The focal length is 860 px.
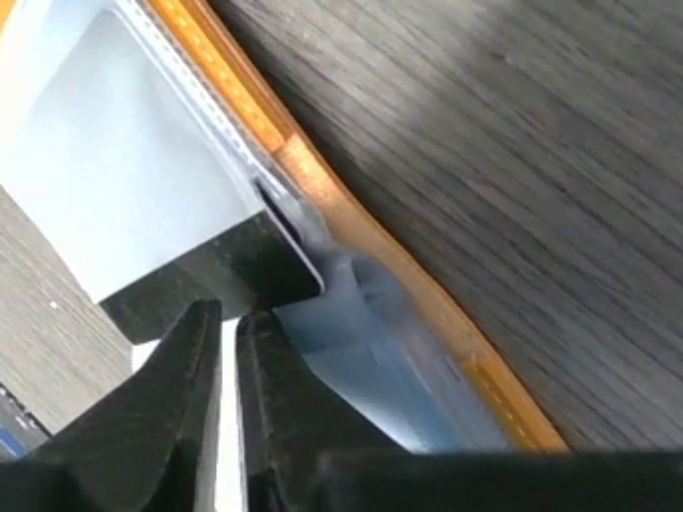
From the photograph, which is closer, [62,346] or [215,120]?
[215,120]

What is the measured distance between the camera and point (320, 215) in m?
0.128

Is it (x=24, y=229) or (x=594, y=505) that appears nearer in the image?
(x=594, y=505)

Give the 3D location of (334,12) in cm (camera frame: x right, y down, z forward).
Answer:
(-0.1, -3.0, 10.7)

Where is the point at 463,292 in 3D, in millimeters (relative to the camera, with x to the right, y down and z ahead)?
(17, 5, 126)

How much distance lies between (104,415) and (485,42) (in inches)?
2.30

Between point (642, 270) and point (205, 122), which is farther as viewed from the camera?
point (205, 122)

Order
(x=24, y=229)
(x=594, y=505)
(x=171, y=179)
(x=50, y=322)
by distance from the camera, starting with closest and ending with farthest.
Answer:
1. (x=594, y=505)
2. (x=171, y=179)
3. (x=24, y=229)
4. (x=50, y=322)

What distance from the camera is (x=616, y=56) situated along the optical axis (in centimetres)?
8.8

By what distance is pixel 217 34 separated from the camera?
0.386 feet

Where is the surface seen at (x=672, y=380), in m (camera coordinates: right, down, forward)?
(0.040, 0.015, 0.112)

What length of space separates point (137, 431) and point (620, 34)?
62 mm

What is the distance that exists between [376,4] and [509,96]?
0.019 meters

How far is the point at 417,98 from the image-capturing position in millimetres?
107

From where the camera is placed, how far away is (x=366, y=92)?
112 millimetres

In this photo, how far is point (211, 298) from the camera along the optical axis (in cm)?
15.6

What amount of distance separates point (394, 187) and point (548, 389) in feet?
0.121

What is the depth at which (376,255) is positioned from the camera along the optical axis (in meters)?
0.128

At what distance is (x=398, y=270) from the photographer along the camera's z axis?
0.419ft

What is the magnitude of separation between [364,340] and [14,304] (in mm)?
178

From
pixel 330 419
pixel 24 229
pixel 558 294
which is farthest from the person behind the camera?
pixel 24 229

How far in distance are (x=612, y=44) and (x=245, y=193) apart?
0.062 metres

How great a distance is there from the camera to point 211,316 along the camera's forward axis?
138mm
